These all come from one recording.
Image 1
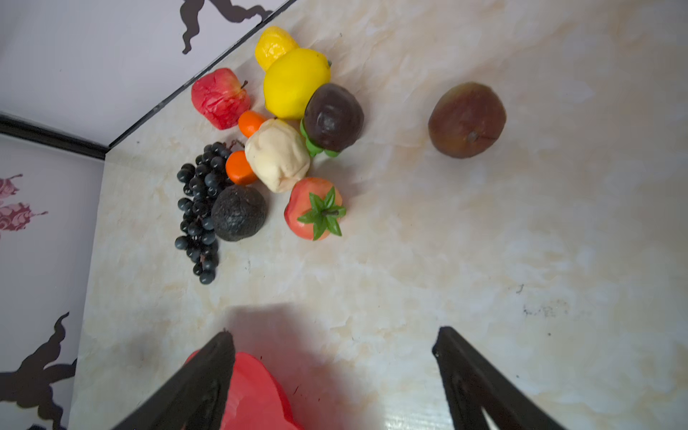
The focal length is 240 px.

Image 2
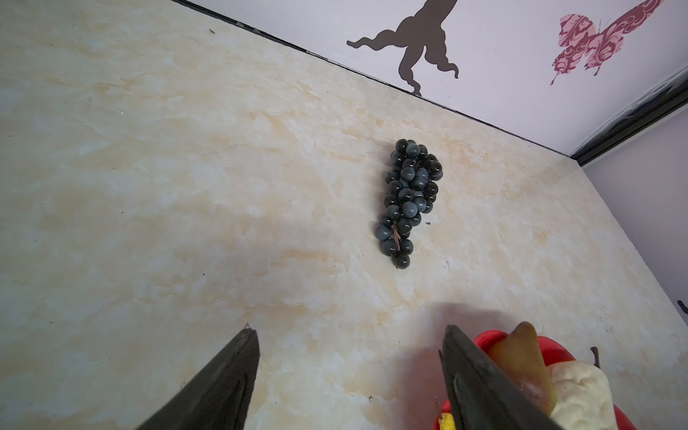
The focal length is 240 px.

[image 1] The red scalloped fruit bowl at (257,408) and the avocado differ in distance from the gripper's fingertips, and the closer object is the avocado.
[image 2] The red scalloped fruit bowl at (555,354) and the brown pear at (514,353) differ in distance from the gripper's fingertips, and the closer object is the brown pear.
